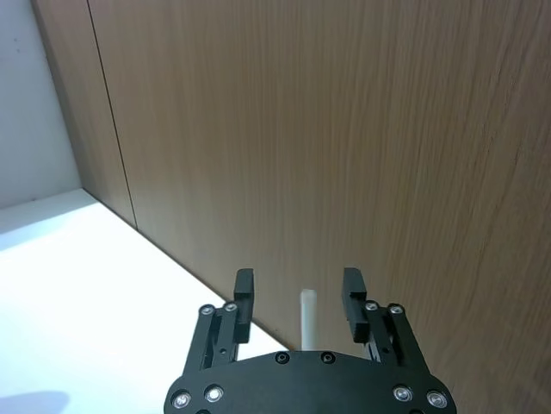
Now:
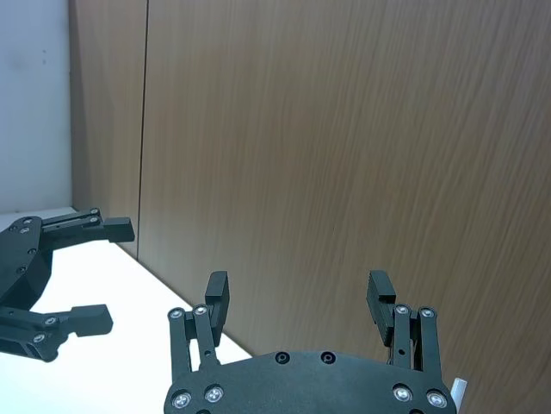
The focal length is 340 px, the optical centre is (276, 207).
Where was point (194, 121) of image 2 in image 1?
[143, 85]
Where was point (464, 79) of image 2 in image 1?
out of view
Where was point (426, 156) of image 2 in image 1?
[334, 80]
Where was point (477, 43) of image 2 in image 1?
out of view
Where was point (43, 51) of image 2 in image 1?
[14, 40]
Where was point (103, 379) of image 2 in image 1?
[96, 342]
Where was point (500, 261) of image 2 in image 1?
[420, 188]
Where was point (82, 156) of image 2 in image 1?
[77, 139]
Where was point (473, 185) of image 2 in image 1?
[383, 104]
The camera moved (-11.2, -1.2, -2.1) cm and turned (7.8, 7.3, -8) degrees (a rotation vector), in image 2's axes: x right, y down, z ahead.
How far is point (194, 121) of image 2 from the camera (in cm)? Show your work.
Same point in image 1: (143, 85)
Lens distortion: small
Corrected for the turn = (143, 85) rotated by (-7.8, -7.3, 8) degrees = (113, 110)
Shift in x = 113 - 194 = -81 px
Pixels from centre = 113 - 276 = -163 px
Depth = (focal length * move right - pixels from centre * move ahead) / shift = (340 * (-11.2) - (-163) * (-2.1)) / (-81) = (-3808 - 342.3) / (-81) = -4150.3 / (-81) = 51.2 cm
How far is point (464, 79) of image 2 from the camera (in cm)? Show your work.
Same point in image 1: out of view, so can't triangulate
Depth: about 27.3 cm
